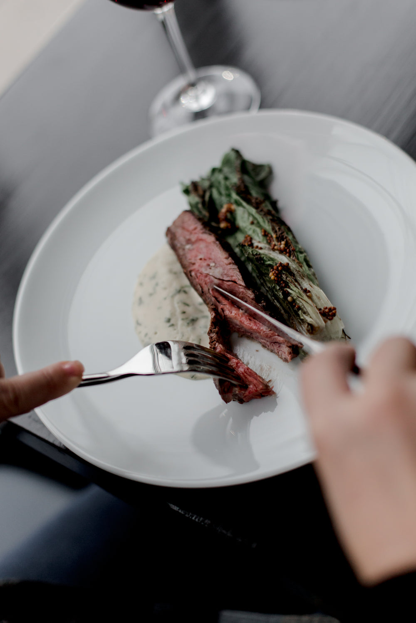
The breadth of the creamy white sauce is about 0.067 m.
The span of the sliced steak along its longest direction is 0.136 m.
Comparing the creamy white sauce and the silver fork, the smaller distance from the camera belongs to the silver fork.
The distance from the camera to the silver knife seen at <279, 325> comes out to 0.402 m.
